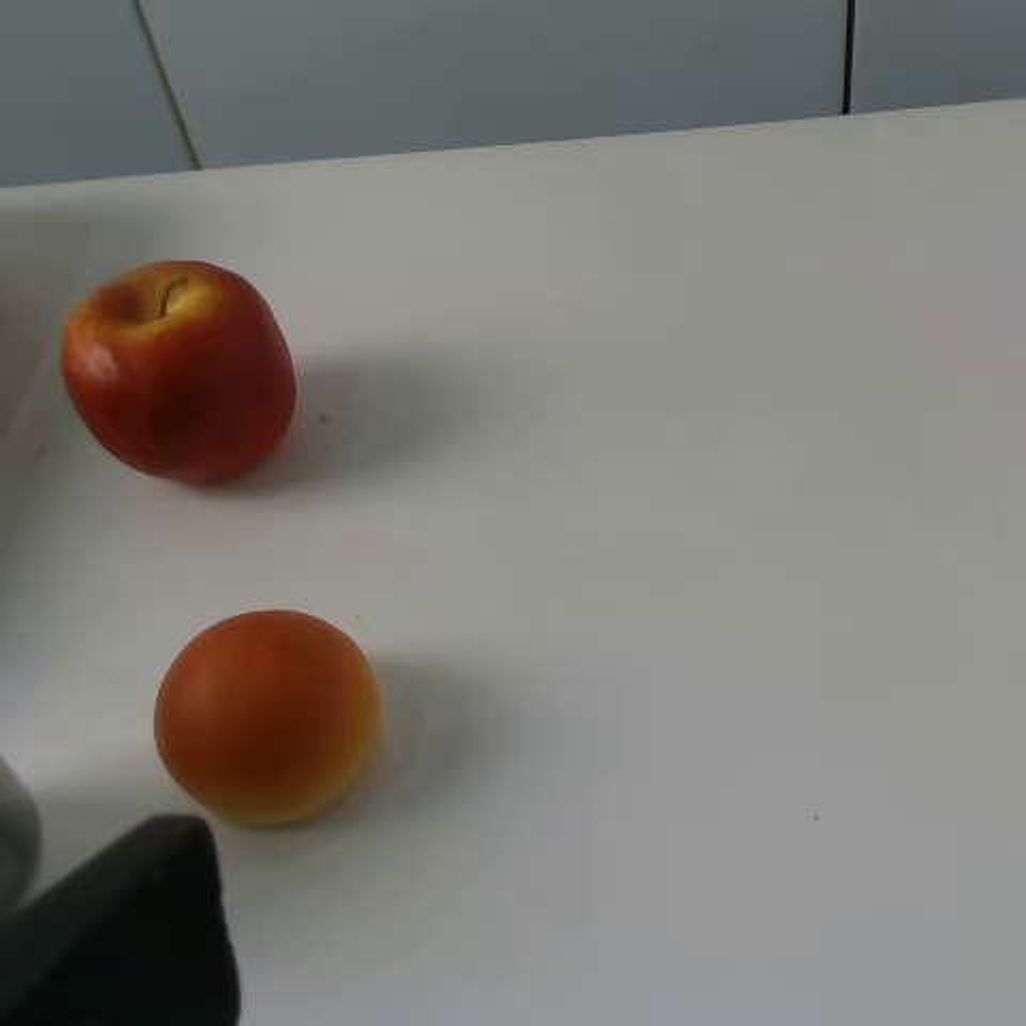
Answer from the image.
the depth at the orange-red round fruit near (x=266, y=714)?

389mm

Check whether the width of the red apple near (x=182, y=372) is under 150mm. Write 1 for yes and 0 for no.

1

Give the depth of the red apple near (x=182, y=372) relative to the camera.

477mm

